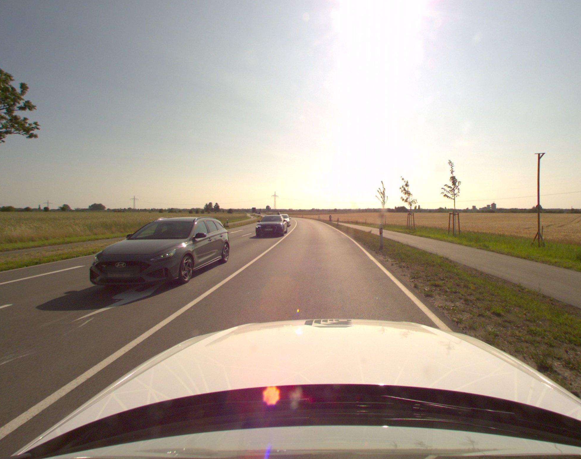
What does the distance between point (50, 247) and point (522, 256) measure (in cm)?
2396

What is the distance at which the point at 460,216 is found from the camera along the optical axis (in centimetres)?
1997

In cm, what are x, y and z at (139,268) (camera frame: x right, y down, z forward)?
(-306, 78, 641)

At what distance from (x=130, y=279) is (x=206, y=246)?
2.02 metres

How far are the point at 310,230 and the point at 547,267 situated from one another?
702 inches

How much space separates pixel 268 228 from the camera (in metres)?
19.3

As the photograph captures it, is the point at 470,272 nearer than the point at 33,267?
Yes

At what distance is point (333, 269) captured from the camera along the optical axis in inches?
301

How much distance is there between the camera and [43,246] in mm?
18809

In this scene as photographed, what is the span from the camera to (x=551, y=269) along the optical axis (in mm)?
7641

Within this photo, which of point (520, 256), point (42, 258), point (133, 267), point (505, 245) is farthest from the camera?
point (505, 245)

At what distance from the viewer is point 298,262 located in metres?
8.84

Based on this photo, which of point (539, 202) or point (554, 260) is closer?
point (554, 260)

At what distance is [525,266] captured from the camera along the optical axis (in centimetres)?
801

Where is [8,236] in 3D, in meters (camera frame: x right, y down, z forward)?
(-16.89, 0.33, 19.68)

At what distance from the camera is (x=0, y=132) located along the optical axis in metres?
16.6

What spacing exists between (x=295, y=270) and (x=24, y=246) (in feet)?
58.9

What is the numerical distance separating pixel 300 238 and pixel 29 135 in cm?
1673

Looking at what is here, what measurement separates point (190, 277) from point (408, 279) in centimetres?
501

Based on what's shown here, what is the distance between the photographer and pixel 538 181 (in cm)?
1210

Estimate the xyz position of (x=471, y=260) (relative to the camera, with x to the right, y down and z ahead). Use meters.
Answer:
(6.18, 1.06, 9.15)

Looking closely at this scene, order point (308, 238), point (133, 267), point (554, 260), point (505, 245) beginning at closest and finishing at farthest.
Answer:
point (133, 267) < point (554, 260) < point (505, 245) < point (308, 238)

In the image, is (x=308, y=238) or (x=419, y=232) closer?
(x=308, y=238)
